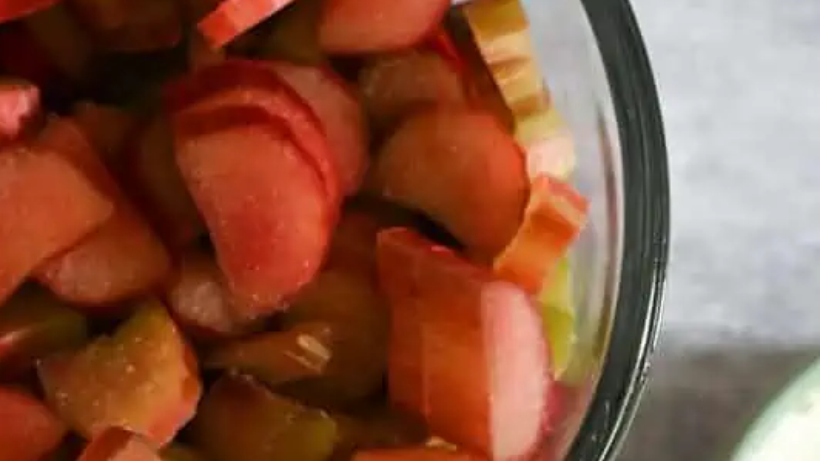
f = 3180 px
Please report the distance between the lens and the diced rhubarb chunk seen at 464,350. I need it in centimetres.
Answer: That's 39.5cm.
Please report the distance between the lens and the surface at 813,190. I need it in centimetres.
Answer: That's 47.3cm.
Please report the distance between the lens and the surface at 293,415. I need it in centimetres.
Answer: That's 40.6cm.
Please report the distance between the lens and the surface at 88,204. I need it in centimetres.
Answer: That's 40.2cm.
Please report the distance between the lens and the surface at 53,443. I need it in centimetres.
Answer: That's 40.6cm.
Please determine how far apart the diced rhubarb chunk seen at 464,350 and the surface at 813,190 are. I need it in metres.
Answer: Roughly 0.101m.
